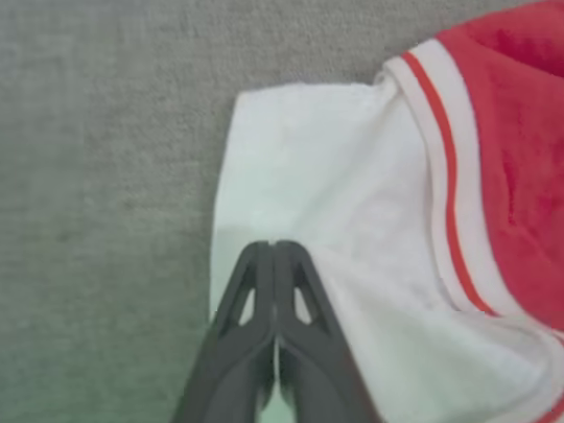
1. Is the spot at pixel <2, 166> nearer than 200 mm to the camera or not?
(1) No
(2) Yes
(2)
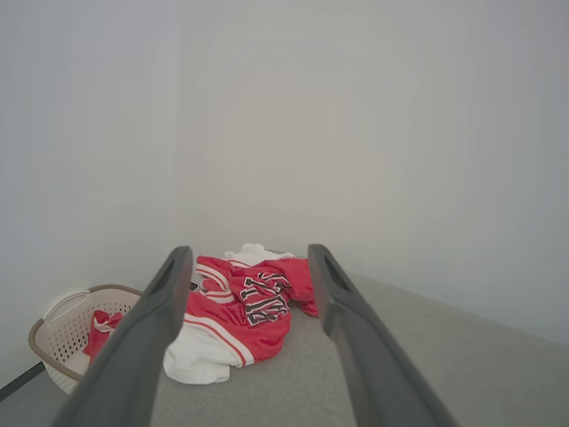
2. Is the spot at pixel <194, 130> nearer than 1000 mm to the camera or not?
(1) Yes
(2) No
(1)
